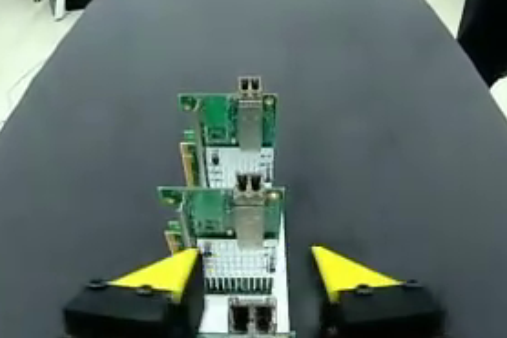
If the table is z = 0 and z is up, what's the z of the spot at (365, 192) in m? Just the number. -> 0.000
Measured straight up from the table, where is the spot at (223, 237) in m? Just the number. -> 0.103
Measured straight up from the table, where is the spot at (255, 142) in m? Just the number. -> 0.114
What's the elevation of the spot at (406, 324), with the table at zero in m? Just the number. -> 0.213
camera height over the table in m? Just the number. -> 0.302
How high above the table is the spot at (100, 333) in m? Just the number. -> 0.210
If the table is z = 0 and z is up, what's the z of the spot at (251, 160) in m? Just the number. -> 0.096
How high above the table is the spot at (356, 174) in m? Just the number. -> 0.000
